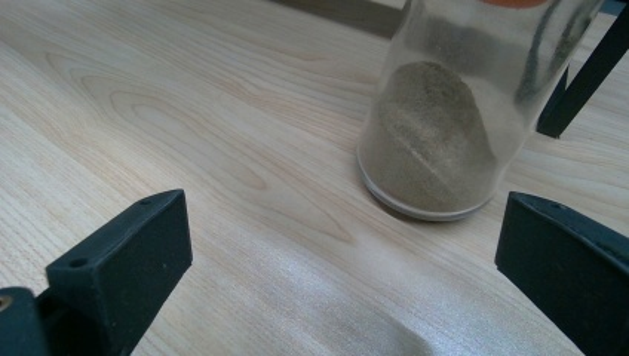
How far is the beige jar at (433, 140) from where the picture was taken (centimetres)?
about 11.5 cm
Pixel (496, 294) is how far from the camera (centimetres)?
about 12.0 cm
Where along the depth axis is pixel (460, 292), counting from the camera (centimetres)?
about 11.9 cm
